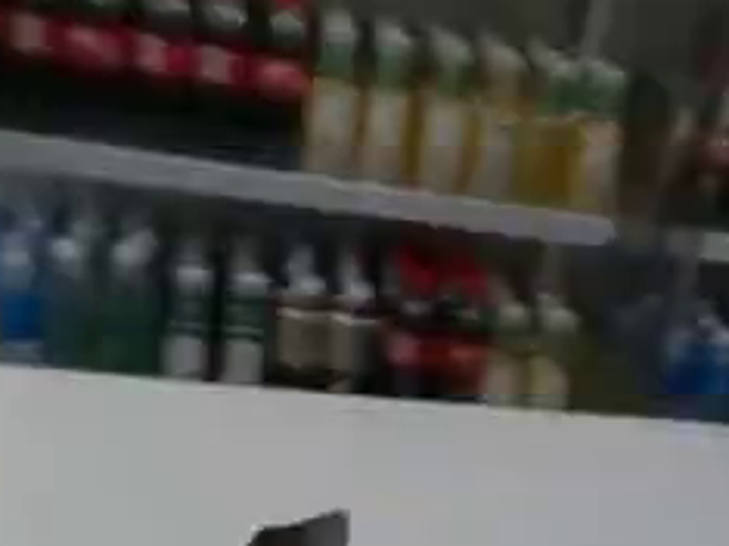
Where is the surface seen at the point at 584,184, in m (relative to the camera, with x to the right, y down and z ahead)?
(0.302, -0.120, 1.368)

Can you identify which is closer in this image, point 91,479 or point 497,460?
point 91,479

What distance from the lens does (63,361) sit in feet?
4.446

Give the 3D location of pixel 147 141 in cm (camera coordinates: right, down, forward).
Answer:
(-25.5, -15.9, 128.3)

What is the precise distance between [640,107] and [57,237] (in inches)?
30.95

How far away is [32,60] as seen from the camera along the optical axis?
4.129 ft

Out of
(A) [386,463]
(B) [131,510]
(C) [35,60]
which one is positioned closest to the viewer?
(B) [131,510]

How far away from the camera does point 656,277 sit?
1.307 metres

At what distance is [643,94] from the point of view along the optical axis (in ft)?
4.391

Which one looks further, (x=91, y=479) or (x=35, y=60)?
(x=35, y=60)

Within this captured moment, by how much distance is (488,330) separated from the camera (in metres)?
1.411

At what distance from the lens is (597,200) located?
54.12 inches

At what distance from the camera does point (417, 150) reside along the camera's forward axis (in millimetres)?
1335

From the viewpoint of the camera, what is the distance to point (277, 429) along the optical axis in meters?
0.548

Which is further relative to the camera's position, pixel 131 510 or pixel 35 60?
pixel 35 60

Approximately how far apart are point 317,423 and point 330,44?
0.816 m

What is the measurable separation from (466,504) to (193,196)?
3.533 ft

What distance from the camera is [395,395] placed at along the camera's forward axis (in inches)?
55.65

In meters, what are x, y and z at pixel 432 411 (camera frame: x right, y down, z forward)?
(0.042, 0.080, 0.596)

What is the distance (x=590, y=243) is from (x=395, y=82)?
34.3 cm

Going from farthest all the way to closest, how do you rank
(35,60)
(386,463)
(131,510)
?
(35,60), (386,463), (131,510)

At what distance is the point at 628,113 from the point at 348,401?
90.6cm

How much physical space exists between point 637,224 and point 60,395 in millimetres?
954
